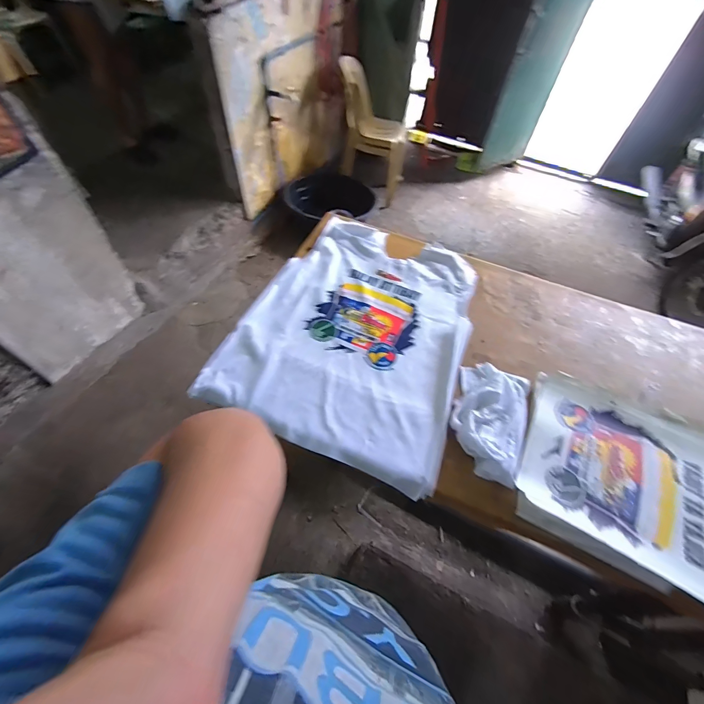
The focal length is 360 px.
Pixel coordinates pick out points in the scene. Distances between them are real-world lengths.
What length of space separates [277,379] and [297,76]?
6.494 ft

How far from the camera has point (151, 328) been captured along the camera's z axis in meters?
1.755

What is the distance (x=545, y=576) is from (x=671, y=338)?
2.833ft

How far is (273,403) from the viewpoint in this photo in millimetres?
780

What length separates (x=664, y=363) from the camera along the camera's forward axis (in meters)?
0.946

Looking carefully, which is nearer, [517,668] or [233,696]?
[233,696]

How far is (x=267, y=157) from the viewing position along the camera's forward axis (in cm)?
216.1

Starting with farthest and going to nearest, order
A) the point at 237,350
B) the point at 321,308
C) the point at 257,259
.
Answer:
the point at 257,259 > the point at 321,308 > the point at 237,350

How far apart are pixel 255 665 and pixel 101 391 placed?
175.2cm

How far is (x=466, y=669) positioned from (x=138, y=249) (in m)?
2.153

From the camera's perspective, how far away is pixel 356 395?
2.628 feet

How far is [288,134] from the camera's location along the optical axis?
2132mm

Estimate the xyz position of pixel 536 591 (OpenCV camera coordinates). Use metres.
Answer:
(0.640, 0.833, 1.243)

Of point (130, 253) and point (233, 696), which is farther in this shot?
point (130, 253)

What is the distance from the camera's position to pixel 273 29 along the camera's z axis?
5.913 ft

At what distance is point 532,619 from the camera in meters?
1.227

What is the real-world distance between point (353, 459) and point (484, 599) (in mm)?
868

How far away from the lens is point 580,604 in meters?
1.140

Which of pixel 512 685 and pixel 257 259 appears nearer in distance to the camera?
pixel 512 685

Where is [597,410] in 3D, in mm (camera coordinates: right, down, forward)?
(549, 131, 800)

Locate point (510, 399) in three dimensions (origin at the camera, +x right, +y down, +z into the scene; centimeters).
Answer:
(35.0, 10.4, 79.0)

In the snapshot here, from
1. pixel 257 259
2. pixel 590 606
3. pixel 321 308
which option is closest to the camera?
pixel 321 308

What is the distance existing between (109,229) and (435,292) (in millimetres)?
1842
